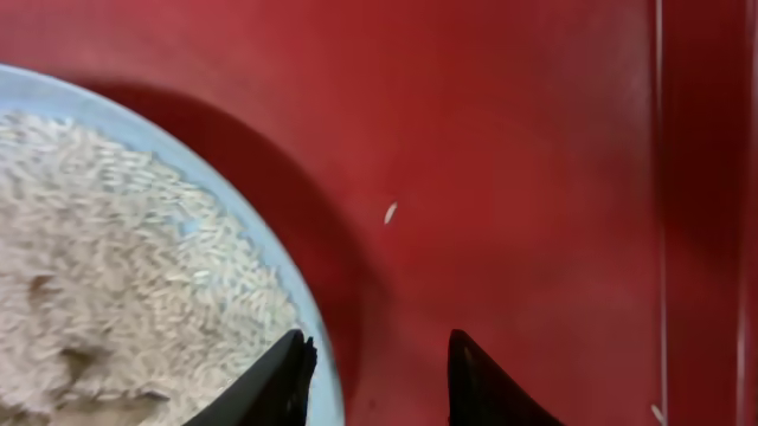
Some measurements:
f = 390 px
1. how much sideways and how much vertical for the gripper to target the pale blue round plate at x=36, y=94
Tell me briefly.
Jog 8.7 centimetres left and 5.7 centimetres up.
